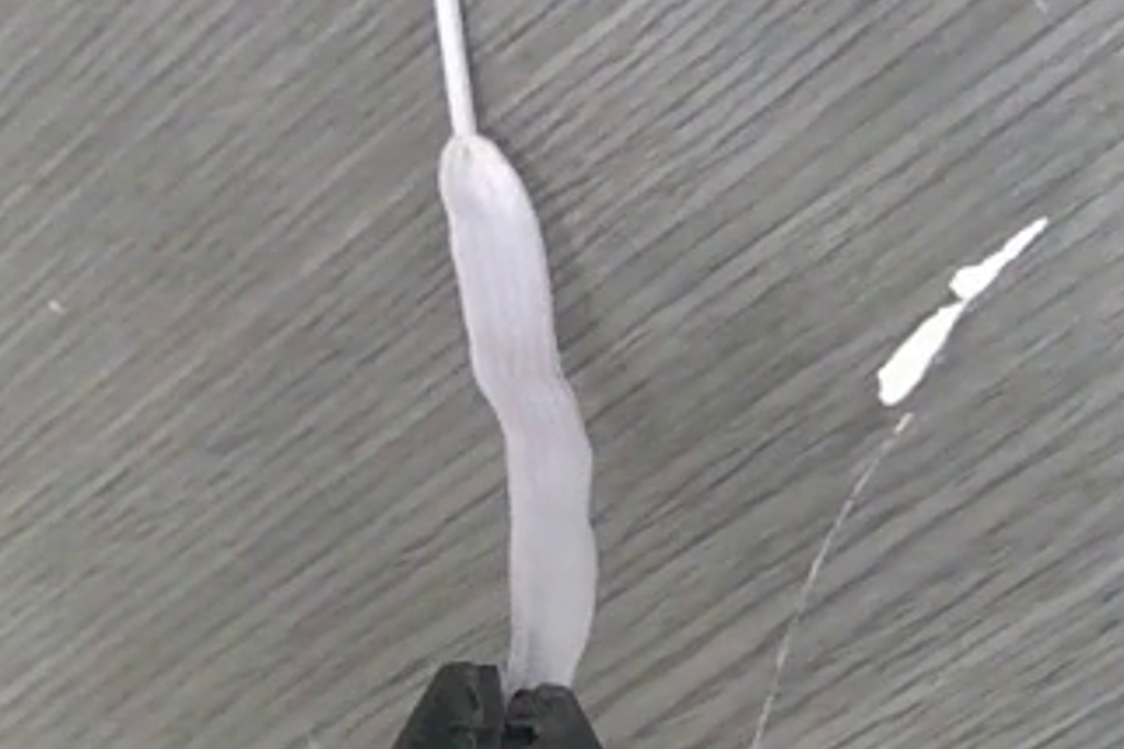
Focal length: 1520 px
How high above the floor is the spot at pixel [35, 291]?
About 0.000 metres

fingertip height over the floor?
About 0.045 metres

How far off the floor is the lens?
About 0.184 metres

